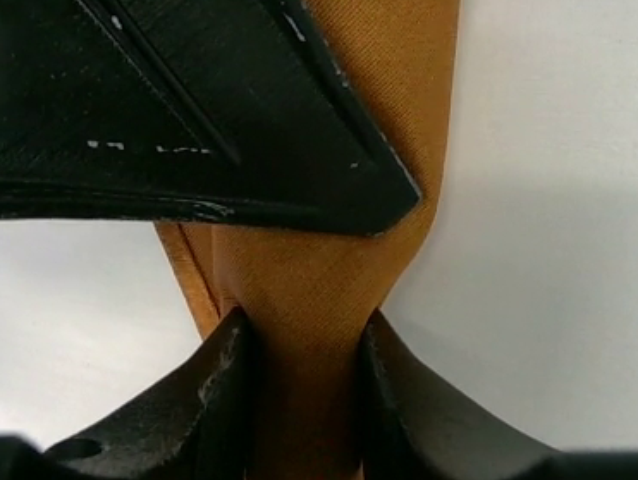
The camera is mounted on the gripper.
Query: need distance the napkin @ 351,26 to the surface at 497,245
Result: 2.1 inches.
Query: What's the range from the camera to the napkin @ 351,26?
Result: 4.8 inches.
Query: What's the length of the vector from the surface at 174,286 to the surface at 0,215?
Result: 3.3 inches.
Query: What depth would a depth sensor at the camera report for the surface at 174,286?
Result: 7.1 inches.
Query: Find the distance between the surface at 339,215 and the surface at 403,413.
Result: 1.7 inches.
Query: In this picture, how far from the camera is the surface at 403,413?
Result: 3.4 inches.
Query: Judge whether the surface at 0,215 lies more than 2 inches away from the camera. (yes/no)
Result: Yes.
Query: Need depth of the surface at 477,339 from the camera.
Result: 5.6 inches.
